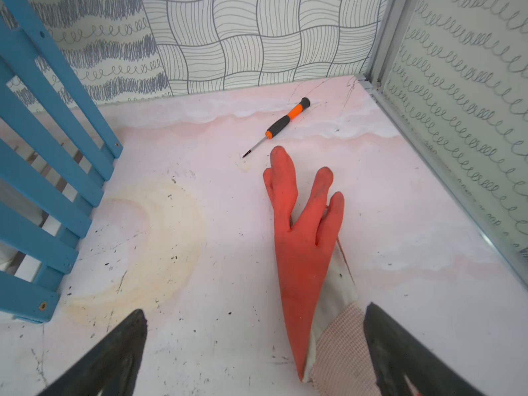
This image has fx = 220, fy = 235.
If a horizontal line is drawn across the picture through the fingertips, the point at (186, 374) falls below it.
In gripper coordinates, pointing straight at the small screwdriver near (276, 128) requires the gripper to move up.
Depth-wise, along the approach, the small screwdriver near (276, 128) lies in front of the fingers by 25.6 cm.
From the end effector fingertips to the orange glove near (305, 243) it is 10.7 cm.
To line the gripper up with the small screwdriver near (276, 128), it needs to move 3.1 cm right.
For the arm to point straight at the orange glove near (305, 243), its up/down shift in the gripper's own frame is 3.3 cm down.
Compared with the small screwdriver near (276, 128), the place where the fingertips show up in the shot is lower.
